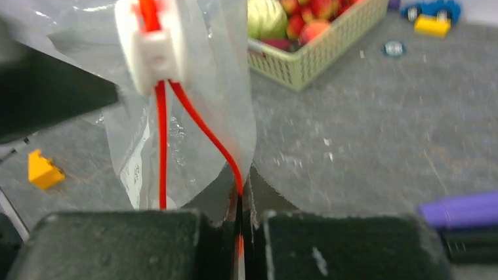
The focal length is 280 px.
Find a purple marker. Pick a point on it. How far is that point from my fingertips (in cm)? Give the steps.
Where the fingertips would meet: pixel (240, 159), depth ≈ 15.0 cm
Purple marker: pixel (489, 208), depth ≈ 27.9 cm
Ahead = object depth − fingertip depth = 27.9 − 15.0 = 12.9 cm
Right of the fingertips ≈ 24.6 cm
Down from the fingertips ≈ 6.4 cm
Straight-line distance = √(ahead² + right² + down²) = √(12.9² + 24.6² + 6.4²) = 28.5 cm
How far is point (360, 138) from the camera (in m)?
0.396
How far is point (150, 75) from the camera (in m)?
0.067
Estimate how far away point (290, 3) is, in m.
0.517
